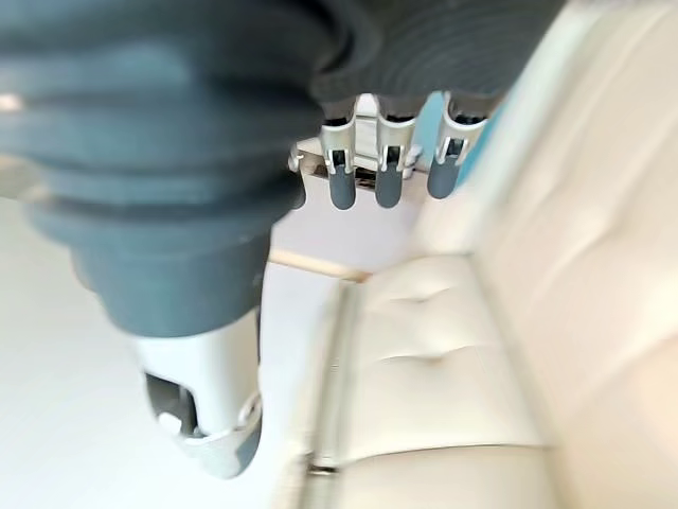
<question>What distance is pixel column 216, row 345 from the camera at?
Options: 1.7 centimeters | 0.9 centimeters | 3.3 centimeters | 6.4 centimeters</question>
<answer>6.4 centimeters</answer>
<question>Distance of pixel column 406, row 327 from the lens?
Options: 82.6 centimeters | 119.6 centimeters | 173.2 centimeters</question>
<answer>82.6 centimeters</answer>
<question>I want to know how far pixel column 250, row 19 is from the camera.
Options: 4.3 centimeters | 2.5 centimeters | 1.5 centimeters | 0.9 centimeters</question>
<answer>4.3 centimeters</answer>
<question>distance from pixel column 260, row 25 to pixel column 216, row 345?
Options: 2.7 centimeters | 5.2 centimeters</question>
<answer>5.2 centimeters</answer>
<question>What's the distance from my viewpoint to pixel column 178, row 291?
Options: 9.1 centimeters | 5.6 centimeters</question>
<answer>5.6 centimeters</answer>
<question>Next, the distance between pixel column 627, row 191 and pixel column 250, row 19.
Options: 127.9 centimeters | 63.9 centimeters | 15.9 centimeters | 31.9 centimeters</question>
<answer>63.9 centimeters</answer>
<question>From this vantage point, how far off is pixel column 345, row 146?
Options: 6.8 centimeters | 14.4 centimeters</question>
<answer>14.4 centimeters</answer>
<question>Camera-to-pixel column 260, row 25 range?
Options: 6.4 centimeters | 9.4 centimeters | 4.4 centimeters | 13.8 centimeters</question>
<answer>4.4 centimeters</answer>
